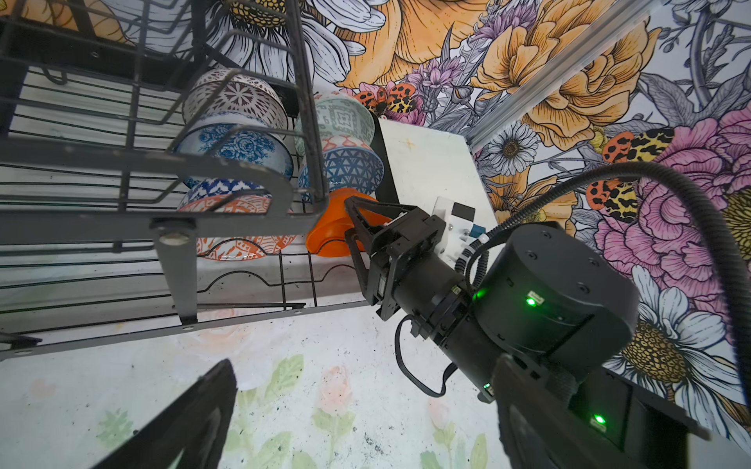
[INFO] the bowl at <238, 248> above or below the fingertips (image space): above
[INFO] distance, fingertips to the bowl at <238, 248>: 248 mm
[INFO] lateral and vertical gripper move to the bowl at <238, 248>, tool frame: left 139 mm, then down 66 mm
